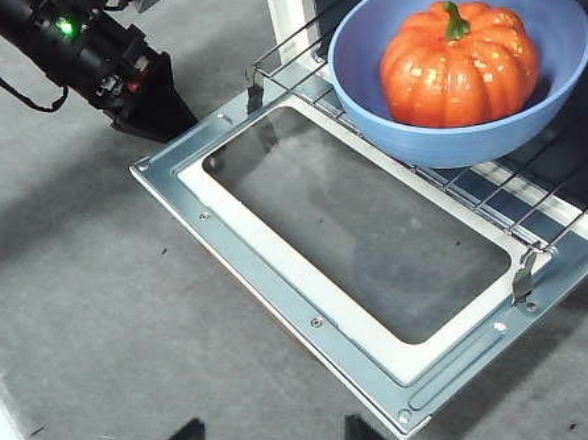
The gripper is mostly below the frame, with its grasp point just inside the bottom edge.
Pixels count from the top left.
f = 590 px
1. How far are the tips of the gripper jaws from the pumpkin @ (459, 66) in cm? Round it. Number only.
25
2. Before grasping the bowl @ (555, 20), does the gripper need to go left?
nope
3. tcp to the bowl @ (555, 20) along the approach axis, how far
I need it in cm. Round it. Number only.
22
